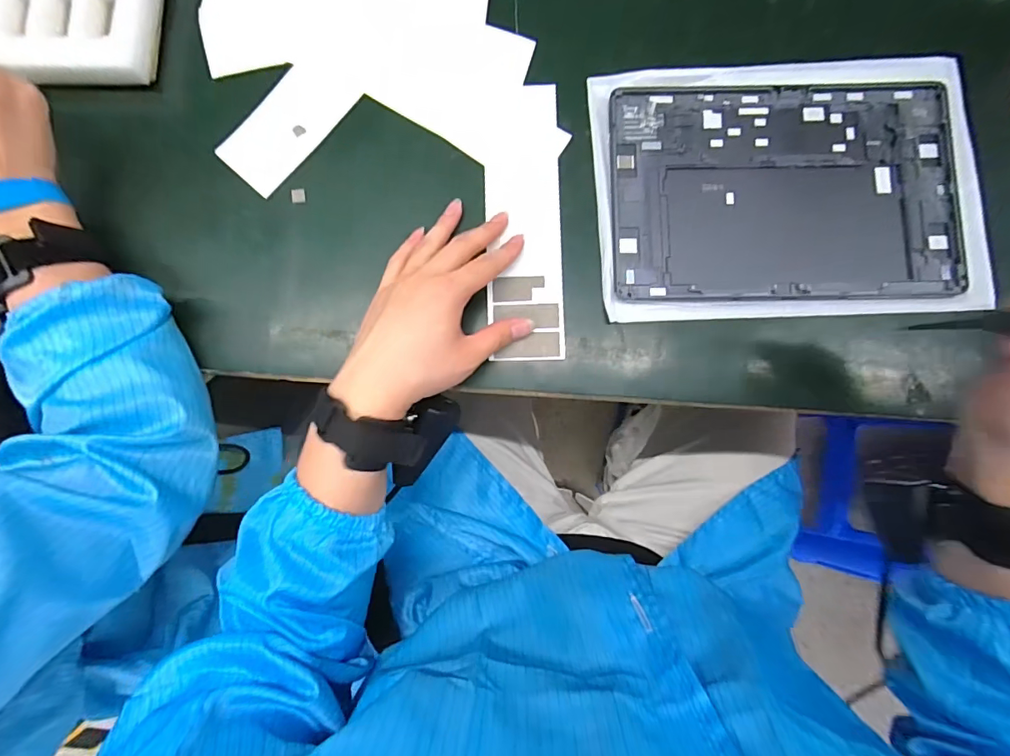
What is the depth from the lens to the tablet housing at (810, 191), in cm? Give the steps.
Edge pixels: (611, 191), (954, 191)
Physical size across the line of sight: about 26.0 cm
Size in pixels = 954 - 611 = 343 px
Focal length: about 470 px
Depth = focal length * physical size / size in pixels = 470 * 26.0 / 343 = 35.6 cm
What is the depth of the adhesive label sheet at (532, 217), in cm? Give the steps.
Edge pixels: (529, 86), (522, 362)
Physical size across the line of sight: about 21.5 cm
Size in pixels = sqrt((529 - 522)^2 + (362 - 86)^2) = 276 px
Depth = focal length * physical size / size in pixels = 470 * 21.5 / 276 = 36.6 cm
